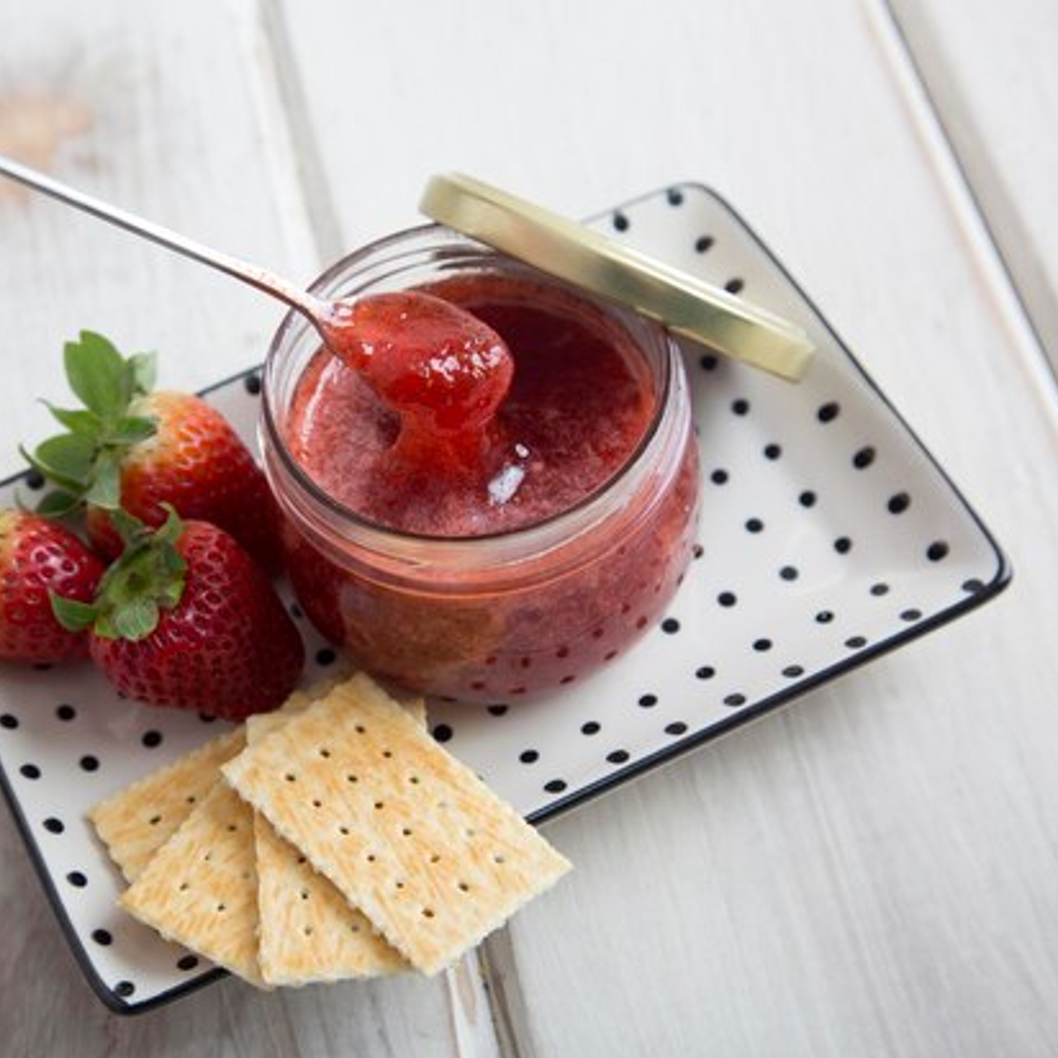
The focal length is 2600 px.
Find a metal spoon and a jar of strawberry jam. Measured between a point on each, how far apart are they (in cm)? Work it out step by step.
Metal spoon: pixel (114, 214), depth ≈ 46.2 cm
Jar of strawberry jam: pixel (502, 514), depth ≈ 47.1 cm
Offset across the image ≈ 8.8 cm
Depth offset = 47.1 − 46.2 = 0.9 cm
Straight-line distance = √(offset across the image² + depth offset²) = √(8.8² + 0.9²) = 8.8 cm
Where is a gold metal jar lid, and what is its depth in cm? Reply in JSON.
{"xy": [617, 273], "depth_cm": 47.6}
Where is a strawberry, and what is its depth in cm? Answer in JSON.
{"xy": [150, 455], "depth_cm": 49.9}
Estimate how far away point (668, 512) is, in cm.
47.7
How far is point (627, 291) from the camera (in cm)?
47.7
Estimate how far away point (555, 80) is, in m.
0.591
